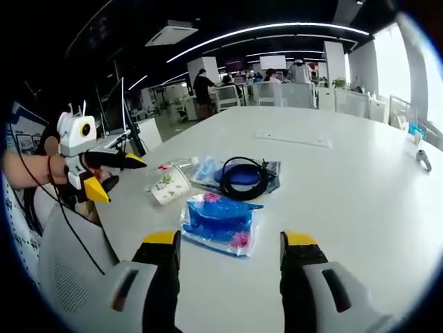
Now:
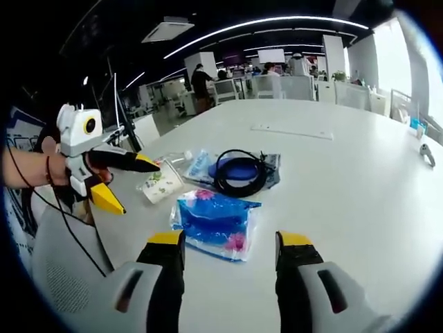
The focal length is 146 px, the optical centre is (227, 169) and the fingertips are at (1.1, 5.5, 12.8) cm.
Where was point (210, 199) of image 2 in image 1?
[217, 202]
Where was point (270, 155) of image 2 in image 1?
[272, 162]
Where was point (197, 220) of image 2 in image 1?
[205, 220]
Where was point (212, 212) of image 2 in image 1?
[219, 213]
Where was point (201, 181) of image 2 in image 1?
[208, 185]
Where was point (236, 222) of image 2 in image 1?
[240, 222]
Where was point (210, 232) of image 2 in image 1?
[217, 230]
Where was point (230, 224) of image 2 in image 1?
[235, 224]
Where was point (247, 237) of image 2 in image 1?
[251, 235]
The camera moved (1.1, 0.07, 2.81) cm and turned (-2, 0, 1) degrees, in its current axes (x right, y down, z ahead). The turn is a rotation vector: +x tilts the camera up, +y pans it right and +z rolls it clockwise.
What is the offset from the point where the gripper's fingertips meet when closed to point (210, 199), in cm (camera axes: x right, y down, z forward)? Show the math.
Match in image 1: (217, 202)
Lens distortion: small
Without the rotation = (217, 202) rotated by (2, 0, -1) degrees = (218, 197)
Shift in x = 218 - 210 = 8 px, too small to triangulate
Depth by eye ≈ 26.3 cm
Right of the camera = (x - centre x) × depth / focal length = (210 - 227) × 26.3 / 146 = -3.1 cm
Down from the camera = (y - centre y) × depth / focal length = (199 - 169) × 26.3 / 146 = 5.4 cm
Offset = (right, down, depth) - fingertips = (-3.1, 5.4, 26.3) - (1.1, 5.5, 12.8) = (-4.2, -0.1, 13.5) cm
Is that point where the fingertips would close? no
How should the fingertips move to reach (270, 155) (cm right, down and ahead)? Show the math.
Match in image 1: (272, 162)
Lens distortion: small
Without the rotation = (272, 162) rotated by (2, 0, -1) degrees = (272, 156)
Shift in x = 272 - 270 = 2 px, too small to triangulate
Depth by eye ≈ 34.2 cm
Right of the camera ≈ 10.5 cm
Down from the camera ≈ -3.3 cm
Offset = (right, down, depth) - fingertips = (10.5, -3.3, 34.2) - (1.1, 5.5, 12.8) = (9.4, -8.8, 21.4) cm
Is that point where the fingertips would close? no
